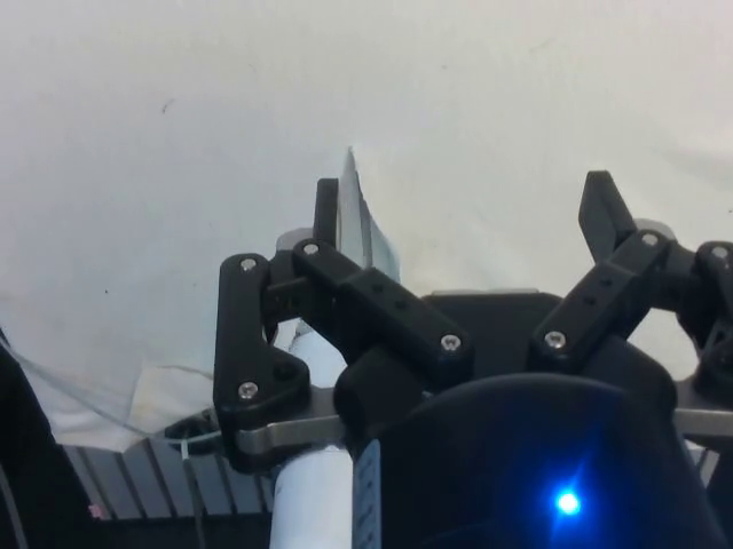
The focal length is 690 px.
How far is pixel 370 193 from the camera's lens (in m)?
0.620

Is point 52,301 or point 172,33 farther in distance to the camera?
point 52,301

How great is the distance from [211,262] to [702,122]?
17.90 inches

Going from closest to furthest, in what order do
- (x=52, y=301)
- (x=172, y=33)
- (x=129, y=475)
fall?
(x=172, y=33) < (x=52, y=301) < (x=129, y=475)

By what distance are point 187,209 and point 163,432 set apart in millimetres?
307

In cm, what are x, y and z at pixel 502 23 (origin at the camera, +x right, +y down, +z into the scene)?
(10.2, -20.2, 53.8)

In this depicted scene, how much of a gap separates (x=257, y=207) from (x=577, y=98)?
292 millimetres

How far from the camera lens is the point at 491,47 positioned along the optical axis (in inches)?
21.61

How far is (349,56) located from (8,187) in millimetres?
327

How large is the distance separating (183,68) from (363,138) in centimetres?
15.5

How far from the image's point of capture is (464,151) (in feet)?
1.976

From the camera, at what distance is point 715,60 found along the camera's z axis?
0.554 metres

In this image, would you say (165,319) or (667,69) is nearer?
(667,69)

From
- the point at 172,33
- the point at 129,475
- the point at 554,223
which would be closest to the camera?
the point at 172,33

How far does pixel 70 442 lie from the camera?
83.7cm

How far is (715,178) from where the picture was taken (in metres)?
0.619

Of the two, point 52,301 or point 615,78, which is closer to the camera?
point 615,78

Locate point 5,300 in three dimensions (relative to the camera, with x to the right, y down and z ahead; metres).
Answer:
(-0.364, 0.014, 0.704)

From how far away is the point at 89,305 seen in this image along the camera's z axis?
70.9 centimetres

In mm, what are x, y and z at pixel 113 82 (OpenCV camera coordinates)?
(-206, -164, 566)

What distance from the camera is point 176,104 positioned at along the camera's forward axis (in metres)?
0.578

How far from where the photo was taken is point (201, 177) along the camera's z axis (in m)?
0.619

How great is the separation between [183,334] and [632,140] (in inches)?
18.66
